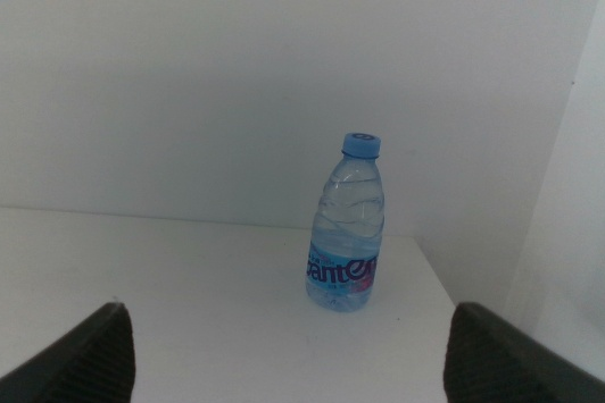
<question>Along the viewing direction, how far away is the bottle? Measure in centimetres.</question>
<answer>43.9</answer>
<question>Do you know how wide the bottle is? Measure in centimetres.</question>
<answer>6.0</answer>
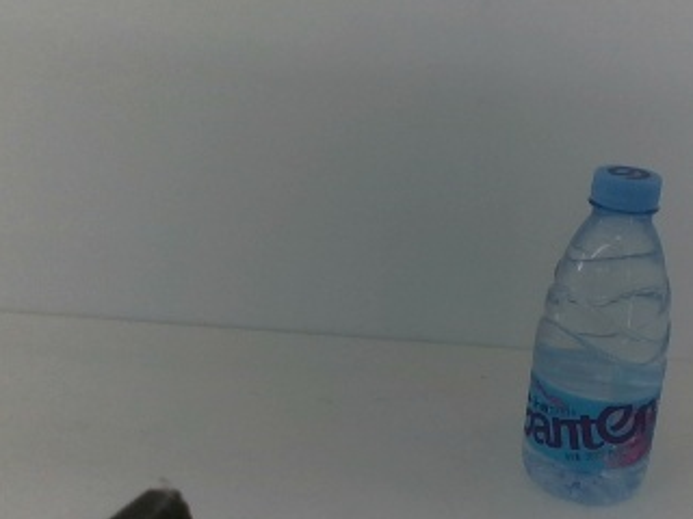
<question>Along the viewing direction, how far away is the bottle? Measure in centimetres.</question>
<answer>44.2</answer>
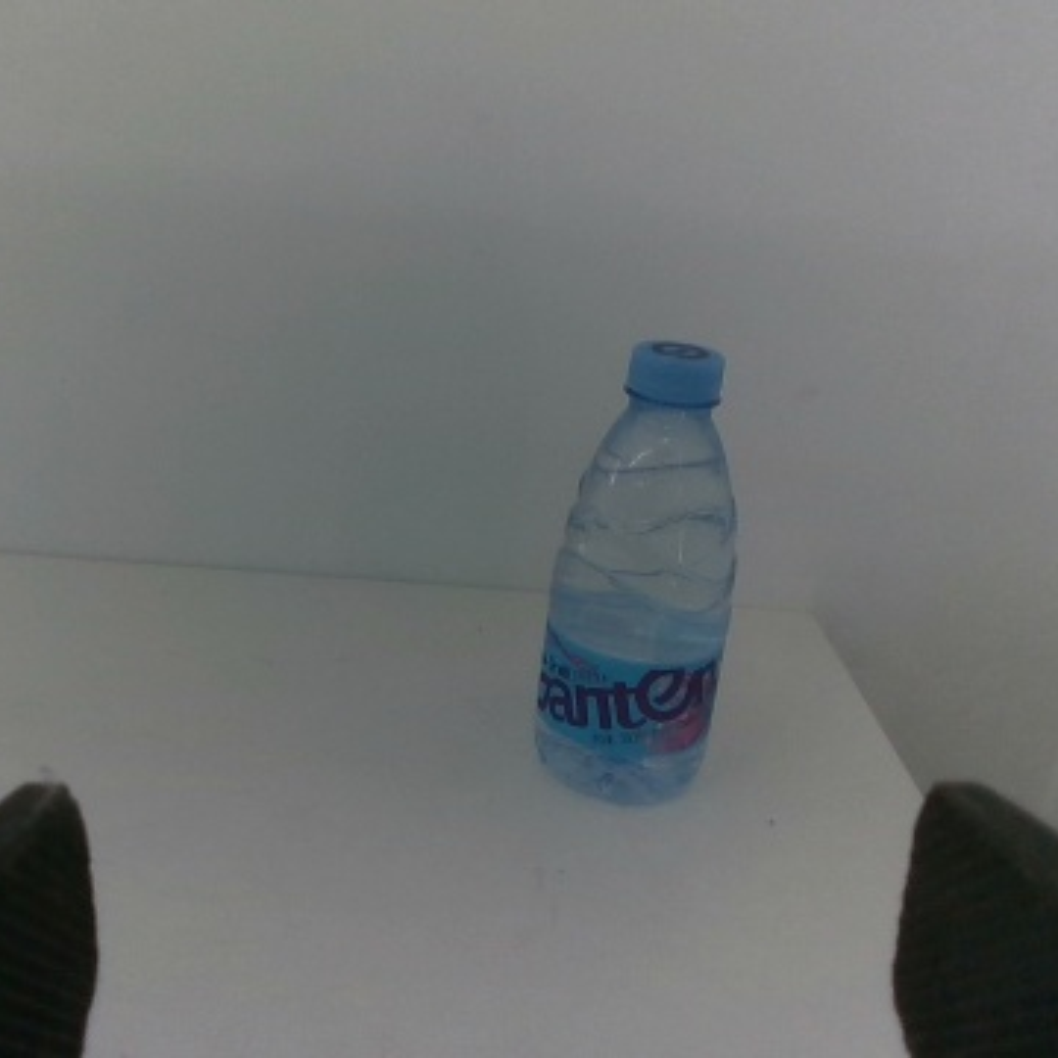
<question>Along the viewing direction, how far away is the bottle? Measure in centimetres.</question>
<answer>44.0</answer>
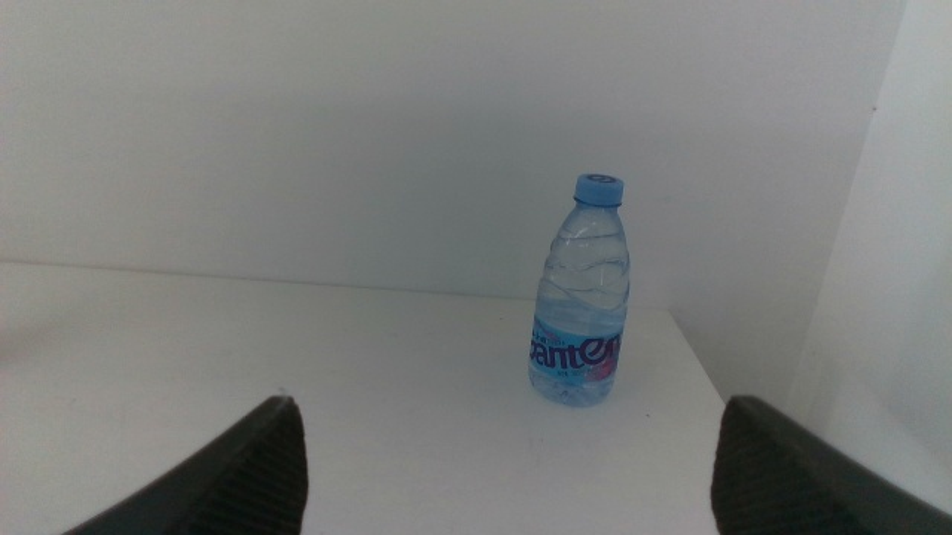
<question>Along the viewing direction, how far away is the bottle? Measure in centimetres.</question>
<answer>44.2</answer>
